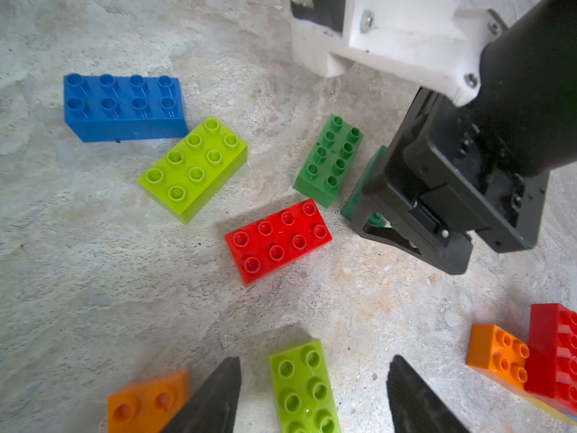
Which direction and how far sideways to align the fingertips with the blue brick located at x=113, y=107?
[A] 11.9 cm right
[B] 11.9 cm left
[B] 11.9 cm left

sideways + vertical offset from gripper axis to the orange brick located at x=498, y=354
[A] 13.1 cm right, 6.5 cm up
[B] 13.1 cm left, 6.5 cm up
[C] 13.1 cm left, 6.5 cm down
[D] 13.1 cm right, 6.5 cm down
[D] 13.1 cm right, 6.5 cm down

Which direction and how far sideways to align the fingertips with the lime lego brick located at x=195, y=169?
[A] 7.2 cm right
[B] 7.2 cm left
[B] 7.2 cm left

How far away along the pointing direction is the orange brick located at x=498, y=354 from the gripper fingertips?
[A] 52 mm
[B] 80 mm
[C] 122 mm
[A] 52 mm

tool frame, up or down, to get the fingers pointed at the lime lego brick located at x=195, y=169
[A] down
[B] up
[B] up

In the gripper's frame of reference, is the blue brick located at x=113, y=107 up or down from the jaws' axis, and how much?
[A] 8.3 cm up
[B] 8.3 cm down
[A] 8.3 cm up

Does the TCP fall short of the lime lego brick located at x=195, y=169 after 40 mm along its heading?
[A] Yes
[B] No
[A] Yes

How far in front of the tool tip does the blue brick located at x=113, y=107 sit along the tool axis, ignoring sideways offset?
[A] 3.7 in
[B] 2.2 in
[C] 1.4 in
[A] 3.7 in

